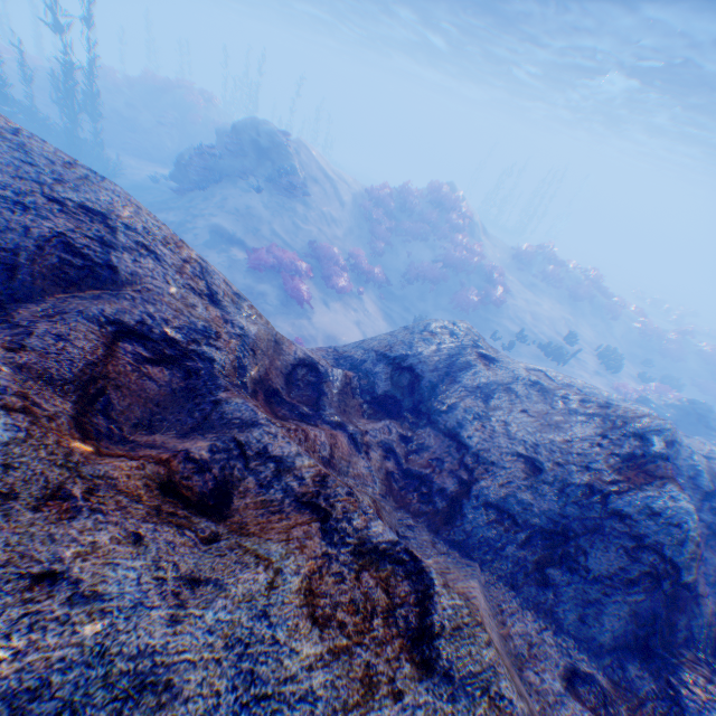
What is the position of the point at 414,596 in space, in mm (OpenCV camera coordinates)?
(370, 1562, 2342)

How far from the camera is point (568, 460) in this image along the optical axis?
4.67 meters

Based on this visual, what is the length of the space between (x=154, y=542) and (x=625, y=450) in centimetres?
521

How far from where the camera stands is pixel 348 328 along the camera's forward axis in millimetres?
14219

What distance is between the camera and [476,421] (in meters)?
5.74

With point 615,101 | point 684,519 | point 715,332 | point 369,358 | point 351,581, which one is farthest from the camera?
point 715,332

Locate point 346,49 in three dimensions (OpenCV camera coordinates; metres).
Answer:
(-1.60, -42.05, 48.84)

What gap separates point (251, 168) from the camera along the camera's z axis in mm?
16359

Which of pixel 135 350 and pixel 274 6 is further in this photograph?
pixel 274 6

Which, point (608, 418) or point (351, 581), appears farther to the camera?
point (608, 418)

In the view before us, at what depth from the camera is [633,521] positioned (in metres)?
3.75

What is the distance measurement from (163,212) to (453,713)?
17604 mm

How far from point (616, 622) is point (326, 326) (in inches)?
448

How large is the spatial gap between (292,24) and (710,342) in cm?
5677

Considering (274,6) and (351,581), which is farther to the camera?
(274,6)

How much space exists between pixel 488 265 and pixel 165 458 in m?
19.4

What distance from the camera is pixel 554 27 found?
18156mm

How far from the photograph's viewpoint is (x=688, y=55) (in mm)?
15953

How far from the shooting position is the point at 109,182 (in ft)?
11.8

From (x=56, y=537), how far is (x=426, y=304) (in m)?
17.5

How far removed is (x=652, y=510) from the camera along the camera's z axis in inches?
147

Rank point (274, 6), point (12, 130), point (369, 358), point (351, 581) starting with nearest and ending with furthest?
point (351, 581) → point (12, 130) → point (369, 358) → point (274, 6)

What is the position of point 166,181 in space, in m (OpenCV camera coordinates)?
(-10.61, -9.74, 19.80)
